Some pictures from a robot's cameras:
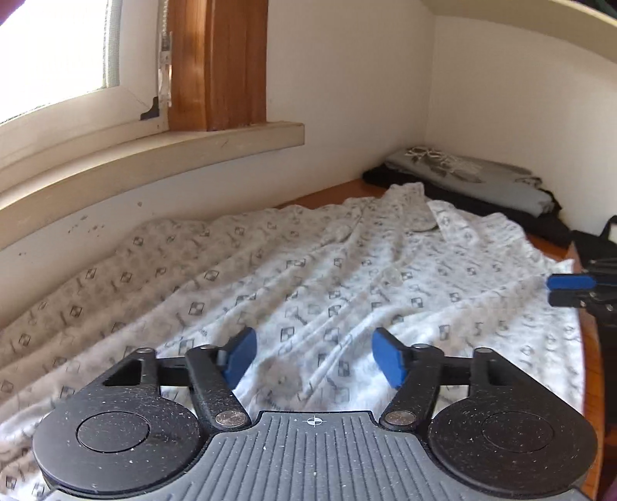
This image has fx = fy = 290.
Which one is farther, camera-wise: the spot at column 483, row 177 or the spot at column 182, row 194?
The spot at column 483, row 177, by depth.
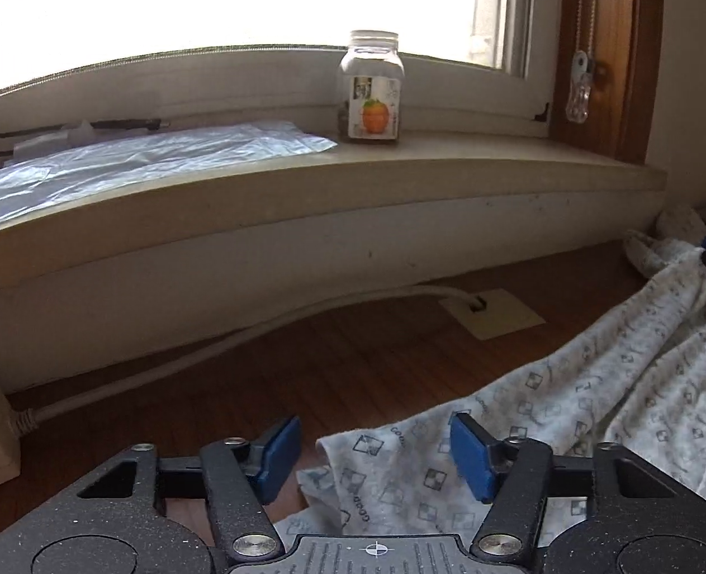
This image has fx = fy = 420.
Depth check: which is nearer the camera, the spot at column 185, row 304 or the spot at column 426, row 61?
Going with the spot at column 185, row 304.
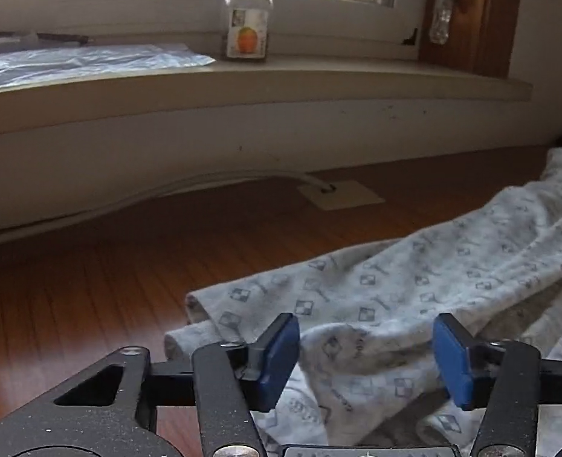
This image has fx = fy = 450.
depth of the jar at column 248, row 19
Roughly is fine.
Close to 38 cm.
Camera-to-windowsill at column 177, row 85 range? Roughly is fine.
32 cm or so.
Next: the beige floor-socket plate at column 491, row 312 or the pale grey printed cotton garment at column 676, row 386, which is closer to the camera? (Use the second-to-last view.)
the pale grey printed cotton garment
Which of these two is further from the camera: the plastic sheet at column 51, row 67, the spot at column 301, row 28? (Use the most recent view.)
The spot at column 301, row 28 lies farther out.
